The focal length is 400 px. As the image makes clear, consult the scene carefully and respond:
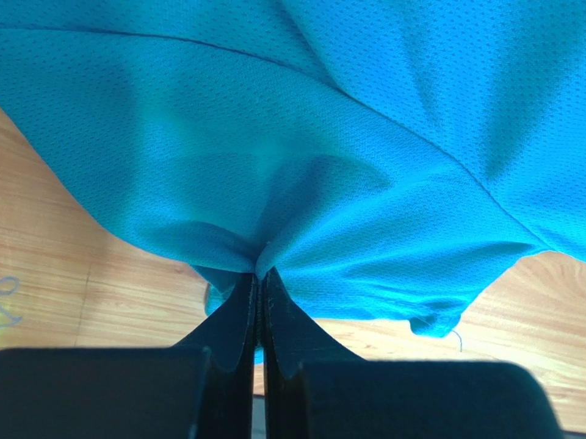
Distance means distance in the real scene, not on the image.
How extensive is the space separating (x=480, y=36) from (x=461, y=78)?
0.01 meters

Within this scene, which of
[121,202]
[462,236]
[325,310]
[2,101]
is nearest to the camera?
[2,101]

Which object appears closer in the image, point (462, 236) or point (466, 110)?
point (466, 110)

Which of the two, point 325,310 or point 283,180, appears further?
point 325,310

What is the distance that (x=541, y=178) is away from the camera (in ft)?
0.41

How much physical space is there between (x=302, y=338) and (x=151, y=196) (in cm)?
6.5

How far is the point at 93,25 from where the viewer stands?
0.09 metres

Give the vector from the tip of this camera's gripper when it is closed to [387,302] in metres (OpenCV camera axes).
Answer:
(0.051, 0.014, 0.016)

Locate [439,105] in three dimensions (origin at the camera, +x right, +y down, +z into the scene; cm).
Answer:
(3.8, -3.0, 10.8)

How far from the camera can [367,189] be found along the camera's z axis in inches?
4.74

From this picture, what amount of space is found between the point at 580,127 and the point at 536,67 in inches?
0.96

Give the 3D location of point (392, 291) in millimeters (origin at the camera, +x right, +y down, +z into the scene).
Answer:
(39, 28, 159)

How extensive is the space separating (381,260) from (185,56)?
0.10 meters

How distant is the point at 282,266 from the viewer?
0.14 meters

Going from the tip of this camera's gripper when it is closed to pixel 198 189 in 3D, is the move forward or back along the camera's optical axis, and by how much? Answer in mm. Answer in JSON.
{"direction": "back", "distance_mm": 30}

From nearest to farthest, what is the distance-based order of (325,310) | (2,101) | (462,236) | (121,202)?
(2,101) < (121,202) < (462,236) < (325,310)

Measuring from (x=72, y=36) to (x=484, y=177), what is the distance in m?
0.12

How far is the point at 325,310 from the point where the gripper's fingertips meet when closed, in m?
0.04

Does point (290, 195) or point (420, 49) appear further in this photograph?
point (290, 195)

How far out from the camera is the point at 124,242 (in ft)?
0.44

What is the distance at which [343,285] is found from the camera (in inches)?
6.10

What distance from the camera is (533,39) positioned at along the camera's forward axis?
0.10 m

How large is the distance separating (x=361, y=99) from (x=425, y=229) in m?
0.05

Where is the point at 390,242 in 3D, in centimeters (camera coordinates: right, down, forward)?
(3.2, 0.8, 13.6)

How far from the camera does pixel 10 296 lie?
0.502 feet

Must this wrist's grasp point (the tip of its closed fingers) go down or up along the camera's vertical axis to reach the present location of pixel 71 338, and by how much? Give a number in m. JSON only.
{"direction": "down", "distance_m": 0.036}

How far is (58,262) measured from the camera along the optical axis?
139 millimetres
